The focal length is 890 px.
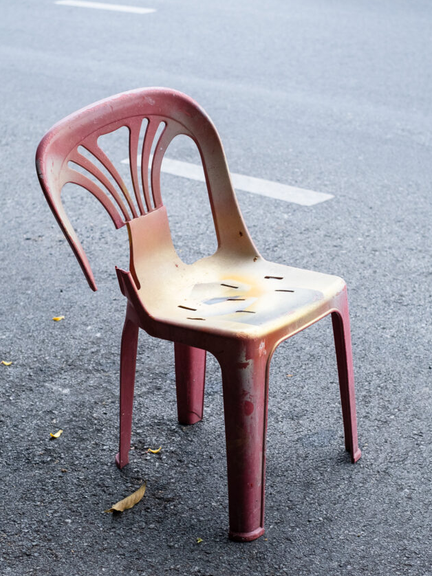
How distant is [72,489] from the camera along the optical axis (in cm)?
265

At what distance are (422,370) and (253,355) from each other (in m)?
1.21

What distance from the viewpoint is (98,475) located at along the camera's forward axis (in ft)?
8.87

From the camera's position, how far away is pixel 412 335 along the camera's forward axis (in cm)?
348

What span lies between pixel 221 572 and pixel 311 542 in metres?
0.27

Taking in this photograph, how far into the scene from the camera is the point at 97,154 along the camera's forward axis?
257 centimetres

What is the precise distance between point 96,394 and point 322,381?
2.64 ft

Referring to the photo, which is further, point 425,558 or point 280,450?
point 280,450

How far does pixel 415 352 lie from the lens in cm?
336

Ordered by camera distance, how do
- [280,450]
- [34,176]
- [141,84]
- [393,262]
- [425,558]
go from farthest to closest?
[141,84] → [34,176] → [393,262] → [280,450] → [425,558]

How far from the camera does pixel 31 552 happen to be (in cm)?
238

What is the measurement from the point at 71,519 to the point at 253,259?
0.97 meters

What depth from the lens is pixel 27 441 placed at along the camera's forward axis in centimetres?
287

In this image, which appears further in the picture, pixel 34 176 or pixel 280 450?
pixel 34 176

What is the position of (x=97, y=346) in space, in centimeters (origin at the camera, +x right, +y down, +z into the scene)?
(-46, 22, 343)

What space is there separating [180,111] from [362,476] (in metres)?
1.25

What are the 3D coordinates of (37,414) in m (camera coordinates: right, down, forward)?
(-0.60, 0.43, 3.01)

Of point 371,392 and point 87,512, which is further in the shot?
point 371,392

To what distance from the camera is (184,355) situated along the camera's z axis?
2.81 metres

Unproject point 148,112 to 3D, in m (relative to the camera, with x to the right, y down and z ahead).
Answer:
(-0.20, -0.53, 2.66)

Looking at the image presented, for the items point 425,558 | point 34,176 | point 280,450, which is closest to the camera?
point 425,558

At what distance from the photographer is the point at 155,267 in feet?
8.98

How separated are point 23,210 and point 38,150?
8.23ft
